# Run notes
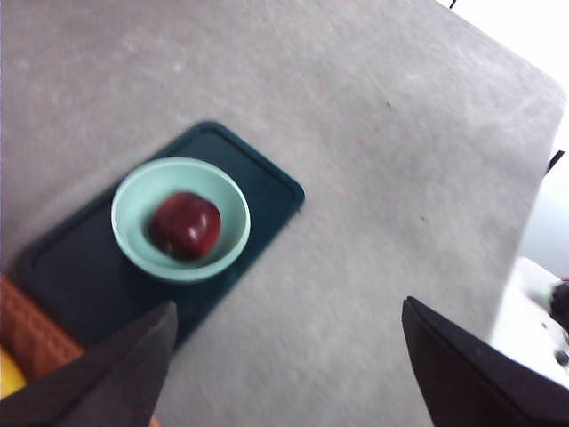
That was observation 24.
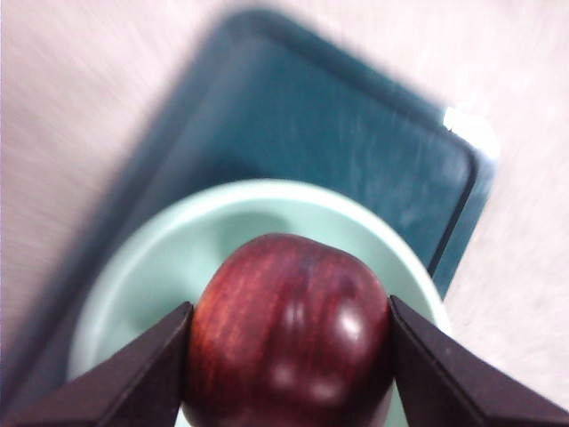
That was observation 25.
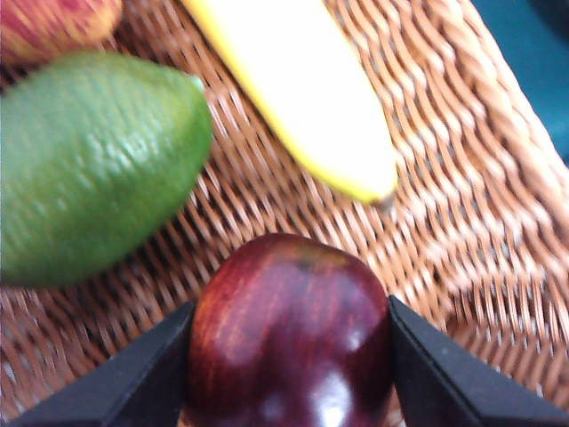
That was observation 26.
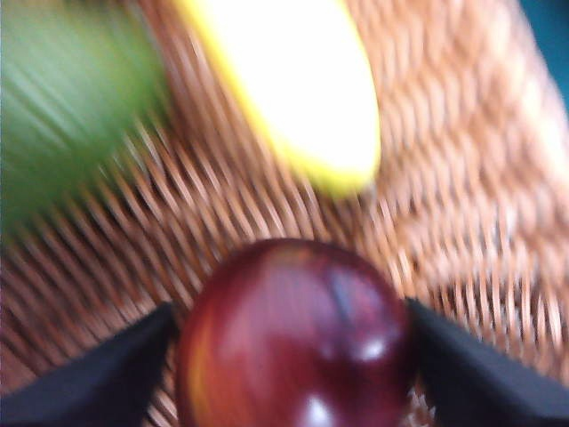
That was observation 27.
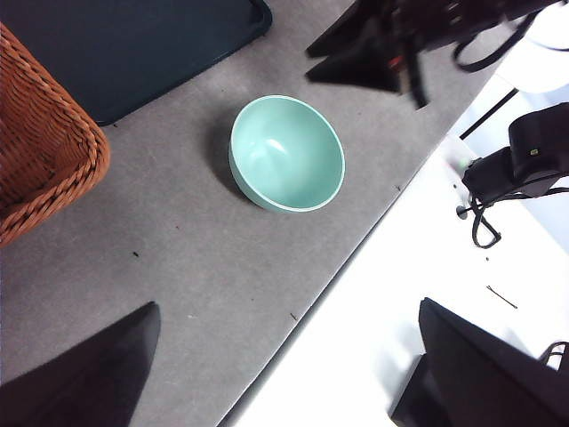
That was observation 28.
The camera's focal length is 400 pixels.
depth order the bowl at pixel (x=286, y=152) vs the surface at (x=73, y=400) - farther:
bowl at pixel (x=286, y=152)
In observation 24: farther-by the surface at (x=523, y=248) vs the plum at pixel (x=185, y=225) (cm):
17.0
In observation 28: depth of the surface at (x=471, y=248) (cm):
52.8
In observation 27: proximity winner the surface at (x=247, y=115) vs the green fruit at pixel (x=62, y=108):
green fruit at pixel (x=62, y=108)
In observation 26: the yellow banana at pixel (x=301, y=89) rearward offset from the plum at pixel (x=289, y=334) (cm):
4.1
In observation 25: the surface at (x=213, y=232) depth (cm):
15.4
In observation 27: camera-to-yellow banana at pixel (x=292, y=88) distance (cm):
10.3
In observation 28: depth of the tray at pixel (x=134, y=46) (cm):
40.4
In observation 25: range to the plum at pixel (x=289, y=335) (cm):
9.0
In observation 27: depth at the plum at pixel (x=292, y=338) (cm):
8.9
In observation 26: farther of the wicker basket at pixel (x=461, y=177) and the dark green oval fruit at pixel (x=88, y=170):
wicker basket
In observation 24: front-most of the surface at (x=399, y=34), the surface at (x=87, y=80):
surface at (x=87, y=80)
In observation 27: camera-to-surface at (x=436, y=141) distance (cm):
13.0
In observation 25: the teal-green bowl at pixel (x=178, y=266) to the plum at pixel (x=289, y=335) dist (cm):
7.8
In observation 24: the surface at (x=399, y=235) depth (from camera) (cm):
49.9
